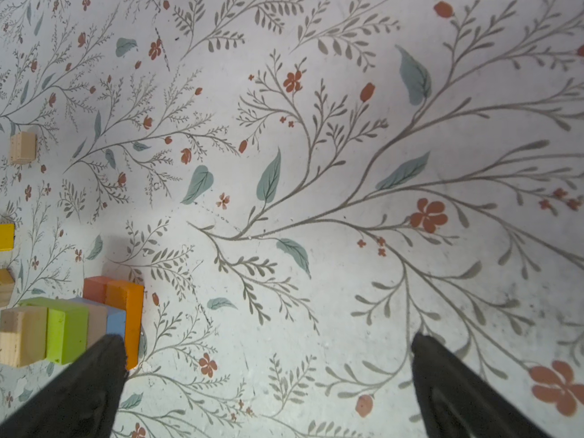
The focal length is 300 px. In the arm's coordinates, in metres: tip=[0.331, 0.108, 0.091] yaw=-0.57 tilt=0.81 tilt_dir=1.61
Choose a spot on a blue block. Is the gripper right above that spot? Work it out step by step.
Blue block: pixel (112, 324)
Going straight down, the gripper lands at: (341, 303)
Gap right in the picture ≈ -0.159 m
Gap up in the picture ≈ -0.025 m
Picture right, in the arm's axes = (cos(yaw), sin(yaw)) = (cos(-0.57), sin(-0.57)) = (0.842, -0.540)
Picture up, in the arm's axes = (-sin(yaw), cos(yaw)) = (0.540, 0.842)
Move = gap right * picture right + gap up * picture up = -0.159 * (0.842, -0.540) + (-0.025) * (0.540, 0.842) = (-0.147, 0.065) m
Goal = tip + move = (0.331, 0.108) + (-0.147, 0.065) = (0.184, 0.173) m
Distance to move = sqrt((-0.147)^2 + 0.065^2) = 0.161 m
Lined up (within 0.02 m)? 0.161 >= 0.02, so no
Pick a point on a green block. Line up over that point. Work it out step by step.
Green block: pixel (67, 315)
Going straight down, the gripper lands at: (341, 303)
Gap right in the picture ≈ -0.156 m
Gap up in the picture ≈ -0.012 m
Picture right, in the arm's axes = (cos(yaw), sin(yaw)) = (cos(-0.57), sin(-0.57)) = (0.842, -0.540)
Picture up, in the arm's axes = (-sin(yaw), cos(yaw)) = (0.540, 0.842)
Move = gap right * picture right + gap up * picture up = -0.156 * (0.842, -0.540) + (-0.012) * (0.540, 0.842) = (-0.138, 0.074) m
Goal = tip + move = (0.331, 0.108) + (-0.138, 0.074) = (0.193, 0.182) m
Distance to move = sqrt((-0.138)^2 + 0.074^2) = 0.157 m
Lined up before moving (within 0.02 m)? 0.157 >= 0.02, so no
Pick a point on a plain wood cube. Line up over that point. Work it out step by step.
Plain wood cube: pixel (23, 326)
Going straight down, the gripper lands at: (341, 303)
Gap right in the picture ≈ -0.175 m
Gap up in the picture ≈ -0.017 m
Picture right, in the arm's axes = (cos(yaw), sin(yaw)) = (cos(-0.57), sin(-0.57)) = (0.842, -0.540)
Picture up, in the arm's axes = (-sin(yaw), cos(yaw)) = (0.540, 0.842)
Move = gap right * picture right + gap up * picture up = -0.175 * (0.842, -0.540) + (-0.017) * (0.540, 0.842) = (-0.157, 0.080) m
Goal = tip + move = (0.331, 0.108) + (-0.157, 0.080) = (0.174, 0.188) m
Distance to move = sqrt((-0.157)^2 + 0.080^2) = 0.176 m
Lined up before moving (within 0.02 m)? 0.176 >= 0.02, so no
